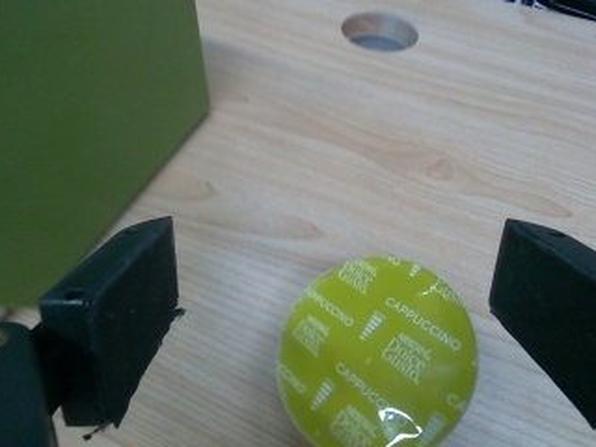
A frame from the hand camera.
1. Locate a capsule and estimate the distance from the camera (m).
column 377, row 345, 0.111m
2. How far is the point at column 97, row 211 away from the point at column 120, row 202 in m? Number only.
0.012
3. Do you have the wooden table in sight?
Yep
